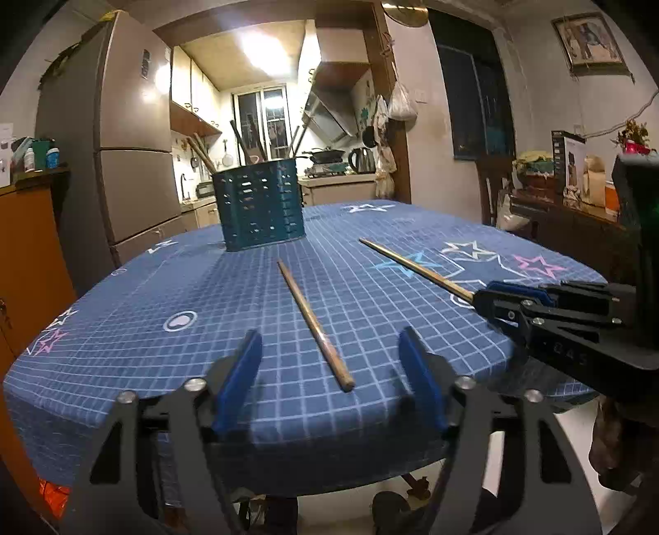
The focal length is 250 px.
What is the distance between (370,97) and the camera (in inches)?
62.21

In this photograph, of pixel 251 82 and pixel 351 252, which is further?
pixel 251 82

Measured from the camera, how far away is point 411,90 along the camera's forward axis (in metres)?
1.189

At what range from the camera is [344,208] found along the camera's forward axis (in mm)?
697

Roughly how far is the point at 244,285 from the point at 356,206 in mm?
517

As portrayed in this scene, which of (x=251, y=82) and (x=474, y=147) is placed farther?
(x=251, y=82)

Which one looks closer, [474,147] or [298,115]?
[474,147]

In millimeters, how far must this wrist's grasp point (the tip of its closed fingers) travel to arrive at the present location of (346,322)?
50

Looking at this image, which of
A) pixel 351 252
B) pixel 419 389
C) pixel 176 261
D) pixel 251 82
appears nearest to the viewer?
pixel 419 389

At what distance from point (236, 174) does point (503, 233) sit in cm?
44.3

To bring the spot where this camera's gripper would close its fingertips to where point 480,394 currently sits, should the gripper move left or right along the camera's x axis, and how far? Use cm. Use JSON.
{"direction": "right", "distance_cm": 5.0}

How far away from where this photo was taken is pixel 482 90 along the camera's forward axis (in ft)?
4.344

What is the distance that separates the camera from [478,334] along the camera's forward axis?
14.2 cm

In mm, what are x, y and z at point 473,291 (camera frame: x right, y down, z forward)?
(123, 16, 193)

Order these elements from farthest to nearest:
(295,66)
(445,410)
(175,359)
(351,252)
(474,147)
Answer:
1. (295,66)
2. (474,147)
3. (351,252)
4. (175,359)
5. (445,410)

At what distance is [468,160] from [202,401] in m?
1.866

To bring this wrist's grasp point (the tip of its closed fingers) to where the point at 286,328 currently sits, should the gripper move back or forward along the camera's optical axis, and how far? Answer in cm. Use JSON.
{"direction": "forward", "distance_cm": 5.1}

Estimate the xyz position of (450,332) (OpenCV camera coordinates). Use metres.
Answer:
(0.079, 0.040, 0.150)

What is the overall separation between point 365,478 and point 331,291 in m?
0.159

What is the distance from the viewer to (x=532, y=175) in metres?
1.351

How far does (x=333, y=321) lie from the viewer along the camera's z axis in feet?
0.604

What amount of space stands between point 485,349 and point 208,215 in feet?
6.536

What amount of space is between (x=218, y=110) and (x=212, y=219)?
1957 millimetres

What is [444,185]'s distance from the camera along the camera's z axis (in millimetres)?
1452

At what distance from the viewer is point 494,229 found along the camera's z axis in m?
0.356

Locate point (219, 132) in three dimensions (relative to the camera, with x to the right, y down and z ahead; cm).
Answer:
(-149.8, -188.9, 279.4)

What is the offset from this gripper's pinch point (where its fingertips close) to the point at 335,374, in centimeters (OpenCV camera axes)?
(0.3, 2.2, 0.1)
